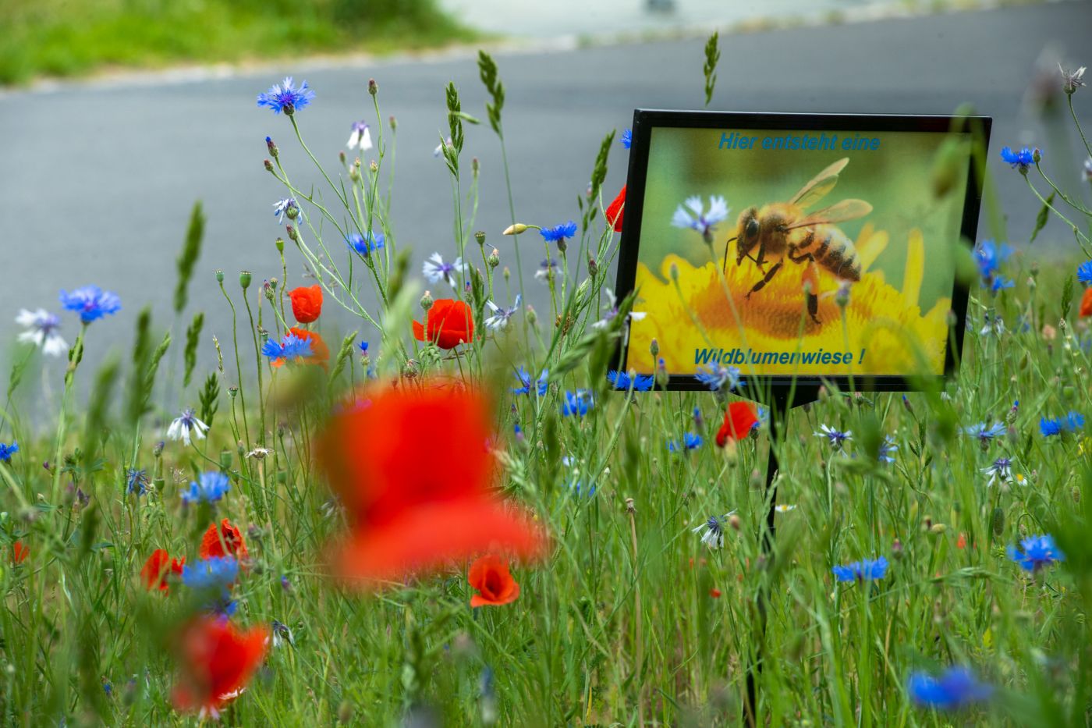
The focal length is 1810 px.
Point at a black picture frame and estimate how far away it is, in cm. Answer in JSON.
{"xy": [799, 125], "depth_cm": 161.2}
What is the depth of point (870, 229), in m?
1.640
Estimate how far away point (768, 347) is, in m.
1.637
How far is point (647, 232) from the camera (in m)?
1.620
